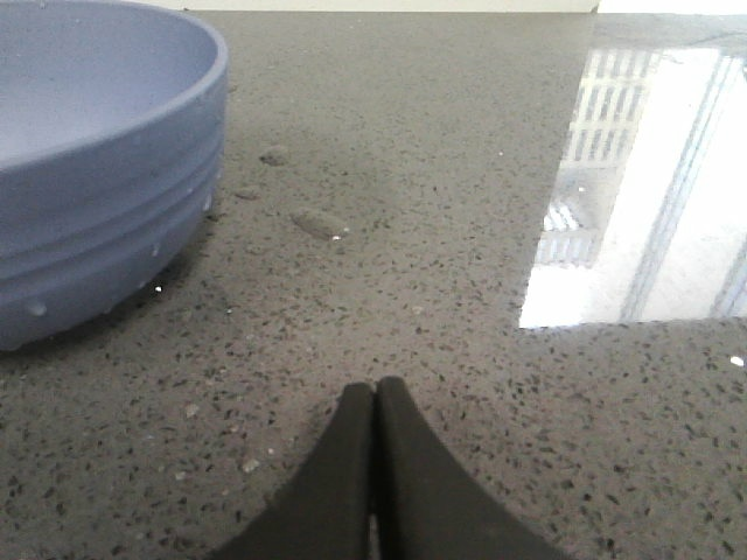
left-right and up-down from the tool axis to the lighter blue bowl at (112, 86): 0.094 metres left, 0.059 metres up.
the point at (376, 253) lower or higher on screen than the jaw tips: Higher.
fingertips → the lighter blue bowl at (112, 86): 0.163 metres.
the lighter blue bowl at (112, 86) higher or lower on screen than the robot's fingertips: Higher.
